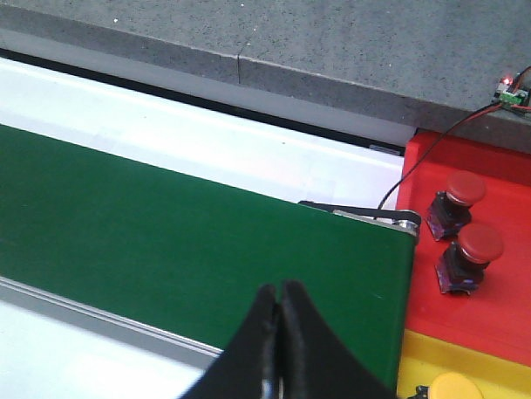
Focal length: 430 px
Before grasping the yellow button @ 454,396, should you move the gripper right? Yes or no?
yes
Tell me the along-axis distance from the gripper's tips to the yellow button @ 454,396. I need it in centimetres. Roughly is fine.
13 centimetres
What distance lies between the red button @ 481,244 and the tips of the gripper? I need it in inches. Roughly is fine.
12 inches
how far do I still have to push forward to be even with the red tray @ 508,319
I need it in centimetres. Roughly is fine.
24 centimetres
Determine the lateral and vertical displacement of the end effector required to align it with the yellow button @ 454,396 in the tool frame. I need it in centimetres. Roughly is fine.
right 12 centimetres / down 16 centimetres
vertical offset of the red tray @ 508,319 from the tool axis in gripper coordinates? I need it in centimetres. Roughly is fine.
down 18 centimetres
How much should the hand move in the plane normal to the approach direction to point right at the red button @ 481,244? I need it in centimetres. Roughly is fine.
right 17 centimetres / down 9 centimetres
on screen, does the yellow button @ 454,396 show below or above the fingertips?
below
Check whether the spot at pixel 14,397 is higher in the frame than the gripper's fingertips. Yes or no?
no
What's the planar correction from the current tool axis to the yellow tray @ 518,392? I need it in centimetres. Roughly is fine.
right 20 centimetres / down 21 centimetres
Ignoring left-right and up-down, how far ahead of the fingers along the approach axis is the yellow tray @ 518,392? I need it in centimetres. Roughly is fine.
19 centimetres
